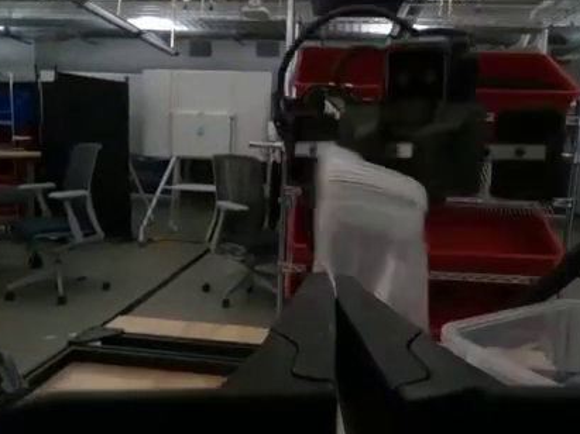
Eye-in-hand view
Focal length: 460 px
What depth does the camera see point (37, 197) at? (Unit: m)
About 3.424 m
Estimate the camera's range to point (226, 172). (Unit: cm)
About 344.7 cm
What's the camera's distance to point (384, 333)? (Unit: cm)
About 7.4 cm
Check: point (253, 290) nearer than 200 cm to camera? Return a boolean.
False
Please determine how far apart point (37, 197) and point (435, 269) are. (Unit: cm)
About 294.9 cm
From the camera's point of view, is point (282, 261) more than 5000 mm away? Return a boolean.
False
